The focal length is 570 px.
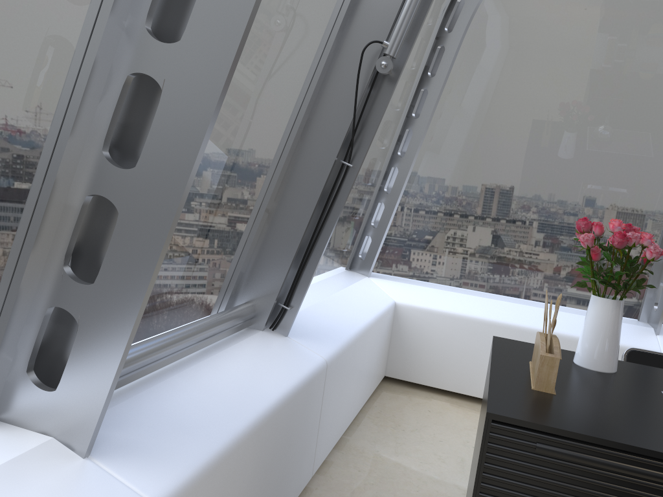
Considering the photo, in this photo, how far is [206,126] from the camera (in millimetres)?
1241

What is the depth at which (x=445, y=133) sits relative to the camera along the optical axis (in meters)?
4.26

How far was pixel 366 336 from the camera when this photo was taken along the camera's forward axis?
3415mm

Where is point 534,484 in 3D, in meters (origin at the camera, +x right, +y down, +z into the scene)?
(0.58, 0.67, 1.63)

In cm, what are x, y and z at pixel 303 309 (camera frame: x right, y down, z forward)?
(-15, 34, 319)

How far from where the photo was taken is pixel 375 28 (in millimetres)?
2385

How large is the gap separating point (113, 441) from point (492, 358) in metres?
1.40

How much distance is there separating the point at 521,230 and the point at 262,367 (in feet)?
8.93

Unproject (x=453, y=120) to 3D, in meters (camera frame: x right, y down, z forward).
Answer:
(0.89, -0.94, 4.21)

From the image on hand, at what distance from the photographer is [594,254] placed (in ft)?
7.13

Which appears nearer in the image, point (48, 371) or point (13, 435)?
point (13, 435)

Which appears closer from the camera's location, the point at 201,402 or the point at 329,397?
the point at 201,402

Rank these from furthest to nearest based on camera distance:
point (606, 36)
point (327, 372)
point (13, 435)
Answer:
point (606, 36), point (327, 372), point (13, 435)

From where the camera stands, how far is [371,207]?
4555 millimetres

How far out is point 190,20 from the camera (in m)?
1.23

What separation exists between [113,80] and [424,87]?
10.3 feet

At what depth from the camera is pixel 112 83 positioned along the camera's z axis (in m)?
1.30

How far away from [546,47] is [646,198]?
1.24 m

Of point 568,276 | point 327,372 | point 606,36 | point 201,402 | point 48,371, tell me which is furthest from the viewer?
point 568,276

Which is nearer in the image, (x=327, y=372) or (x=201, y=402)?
(x=201, y=402)

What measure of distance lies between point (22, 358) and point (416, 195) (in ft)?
11.3

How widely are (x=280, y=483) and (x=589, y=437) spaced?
121cm

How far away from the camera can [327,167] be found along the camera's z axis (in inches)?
97.9
